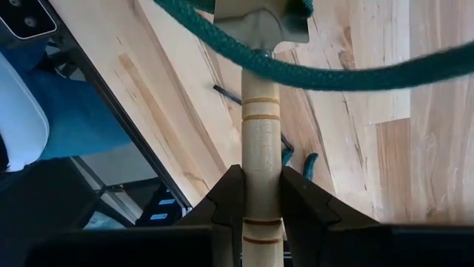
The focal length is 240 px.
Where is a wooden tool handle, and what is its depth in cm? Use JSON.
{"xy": [262, 242], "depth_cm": 9.0}
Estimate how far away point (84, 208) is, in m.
1.952
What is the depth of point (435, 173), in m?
0.287
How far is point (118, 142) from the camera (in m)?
0.727
